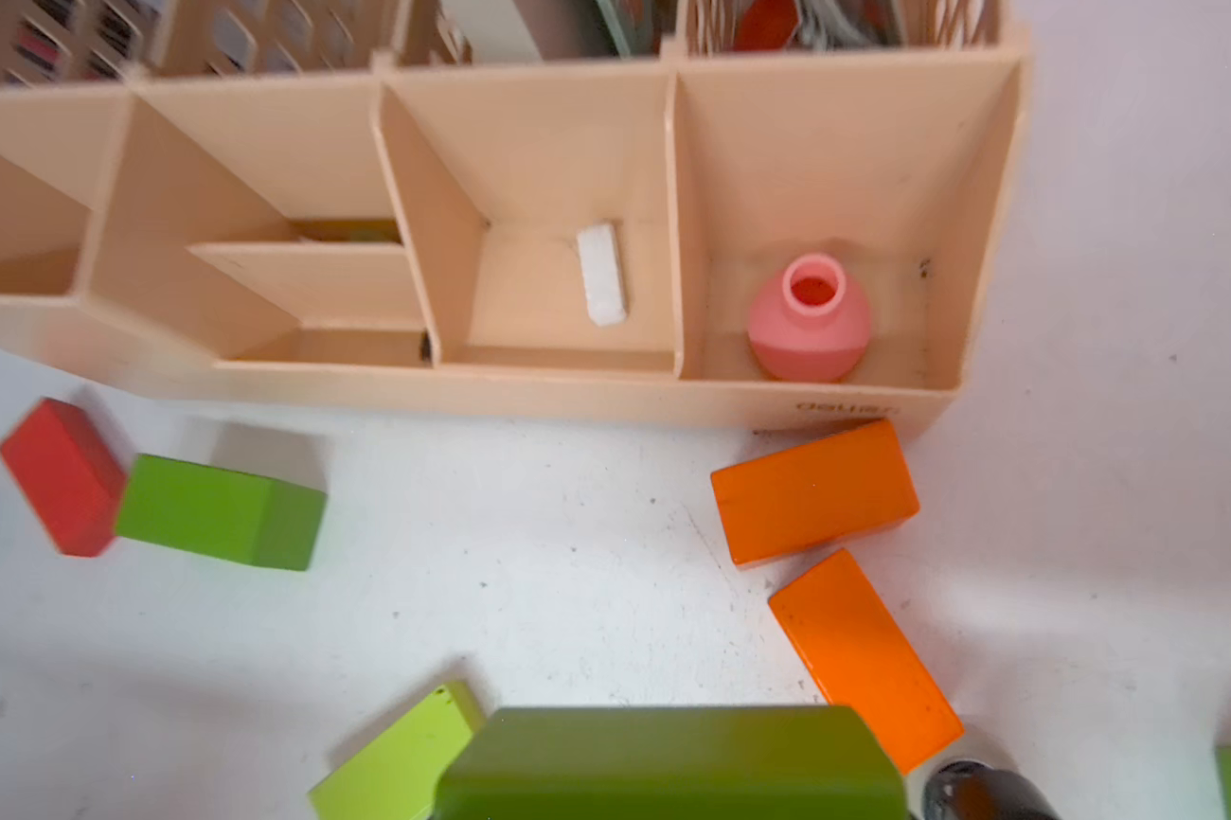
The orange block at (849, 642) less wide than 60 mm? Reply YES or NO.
YES

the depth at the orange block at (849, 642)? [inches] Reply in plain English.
The camera is separated from the orange block at (849, 642) by 7.4 in.

